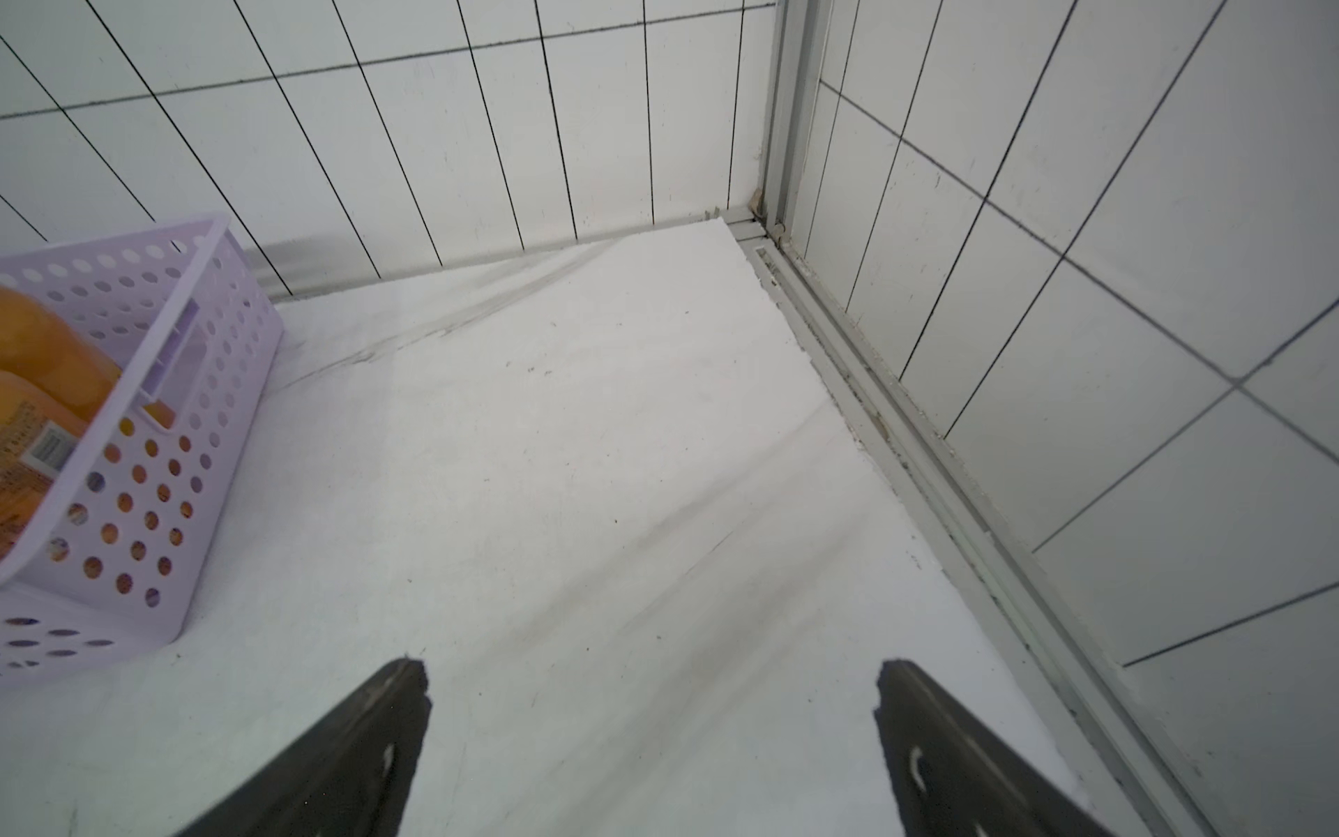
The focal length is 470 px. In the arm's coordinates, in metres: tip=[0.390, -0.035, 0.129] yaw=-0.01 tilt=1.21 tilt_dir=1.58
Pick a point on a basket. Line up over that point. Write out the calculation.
Basket: at (164, 489)
Spot straight below the gripper: (667, 777)
Error right in the picture ≈ -0.246 m
Error up in the picture ≈ 0.103 m
Picture right, in the arm's axes = (cos(yaw), sin(yaw)) = (cos(-0.01), sin(-0.01)) = (1.000, -0.010)
Picture up, in the arm's axes = (-sin(yaw), cos(yaw)) = (0.010, 1.000)
Move = error right * picture right + error up * picture up = -0.246 * (1.000, -0.010) + 0.103 * (0.010, 1.000) = (-0.245, 0.105) m
Goal = tip + move = (0.390, -0.035) + (-0.245, 0.105) = (0.145, 0.070) m
Length of the move = sqrt((-0.245)^2 + 0.105^2) = 0.267 m
Lined up before the move (within 0.02 m)? 0.267 >= 0.02, so no
